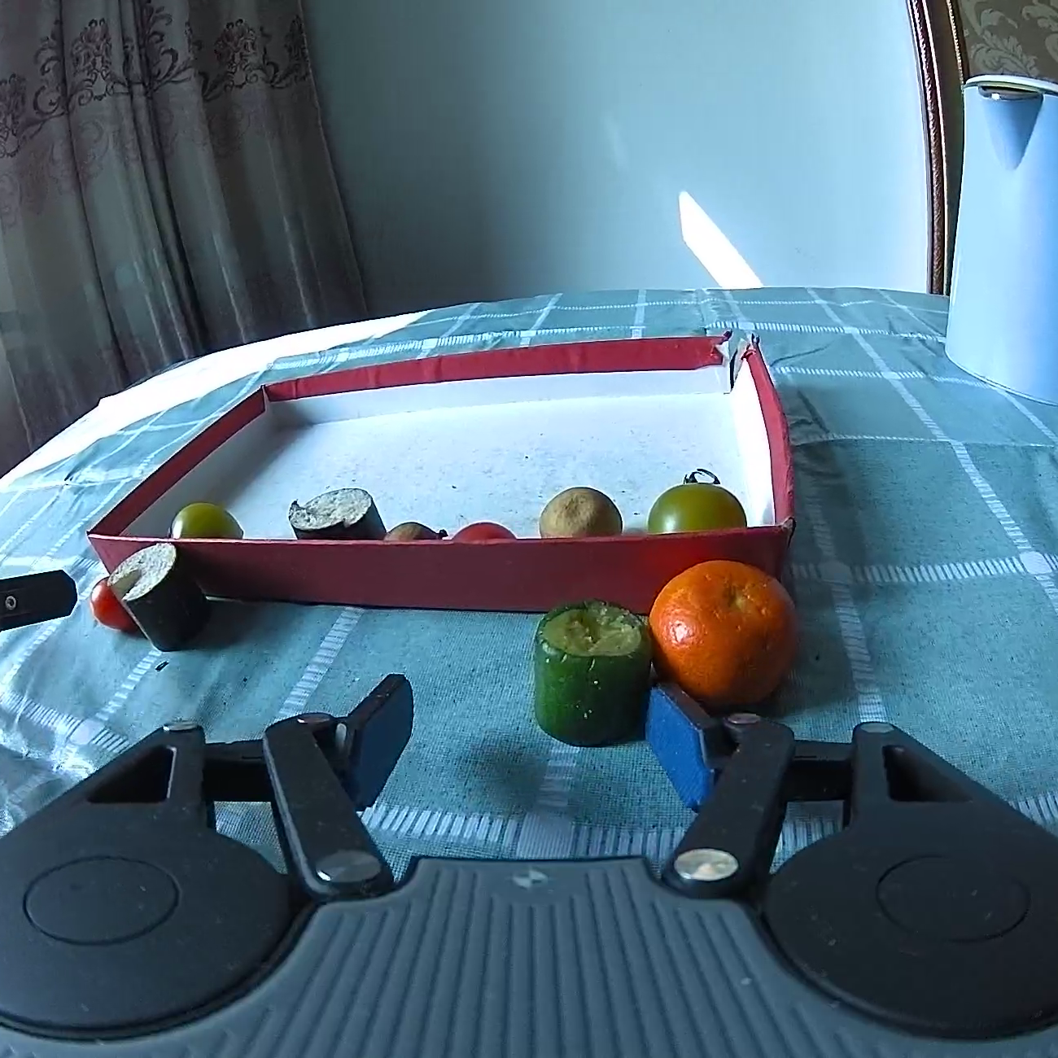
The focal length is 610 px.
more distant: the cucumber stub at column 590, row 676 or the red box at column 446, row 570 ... the red box
